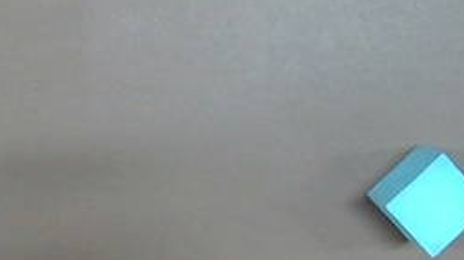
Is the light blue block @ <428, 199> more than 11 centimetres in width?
No.
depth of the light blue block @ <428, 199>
Around 0.545 metres.
